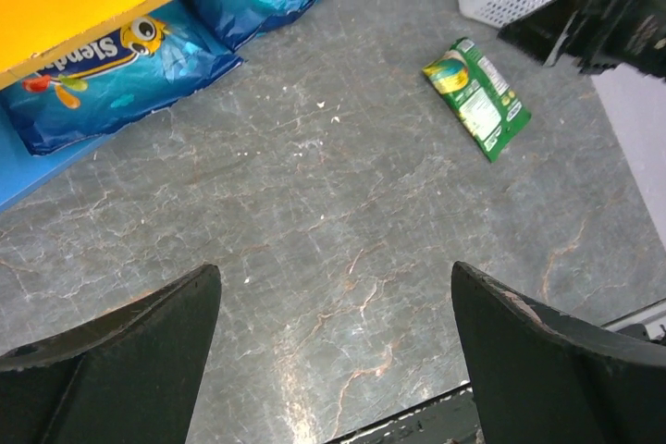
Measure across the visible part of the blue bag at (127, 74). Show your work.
Real span ≈ 19.7 cm
Edge pixels: (17, 132), (210, 31)
Span in pixels = sqrt((210 - 17)^2 + (132 - 31)^2) = 218 px
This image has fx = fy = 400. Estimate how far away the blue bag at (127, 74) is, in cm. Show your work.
Distance from the camera = focal length * real span / span in pixels = 400 * 19.7 / 218 = 36.1 cm
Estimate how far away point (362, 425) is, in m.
0.381
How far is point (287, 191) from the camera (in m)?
0.422
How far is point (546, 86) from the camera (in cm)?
68.9
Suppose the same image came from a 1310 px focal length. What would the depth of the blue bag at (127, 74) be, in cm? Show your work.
Distance from the camera = focal length * real span / span in pixels = 1310 * 19.7 / 218 = 118.4 cm
